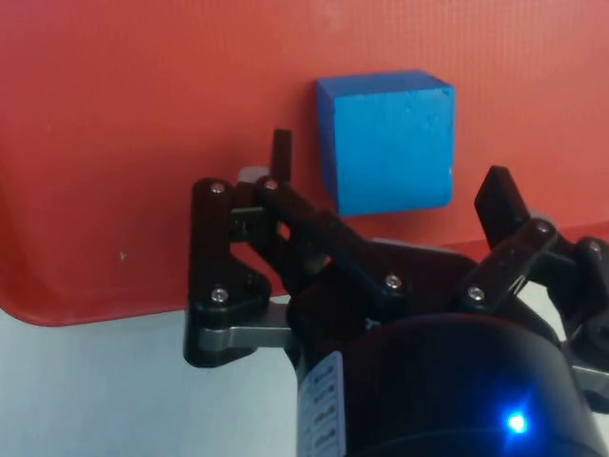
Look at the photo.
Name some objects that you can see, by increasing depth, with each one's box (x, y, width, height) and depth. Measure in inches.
- blue cube: [317, 70, 138, 146], 9.3 in
- red plastic tray: [0, 0, 609, 326], 10.5 in

